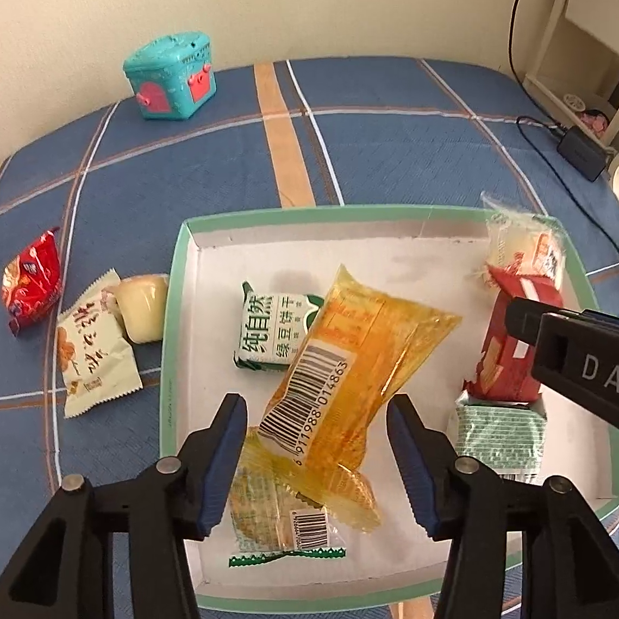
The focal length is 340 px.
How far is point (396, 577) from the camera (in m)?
0.14
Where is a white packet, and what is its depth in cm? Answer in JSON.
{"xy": [96, 351], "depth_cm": 17.8}
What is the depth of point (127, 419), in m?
0.18
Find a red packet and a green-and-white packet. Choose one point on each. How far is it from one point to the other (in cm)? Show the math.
Red packet: at (33, 281), depth ≈ 17.6 cm
Green-and-white packet: at (270, 332), depth ≈ 17.4 cm
Difference in the image plane ≈ 18.1 cm
Depth difference = 17.6 - 17.4 = 0.2 cm
Distance = sqrt(difference in the image plane^2 + depth difference^2) = sqrt(18.1^2 + 0.2^2) = 18.1 cm
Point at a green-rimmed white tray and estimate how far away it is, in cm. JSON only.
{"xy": [169, 357], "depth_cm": 16.9}
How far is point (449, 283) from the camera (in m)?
0.22
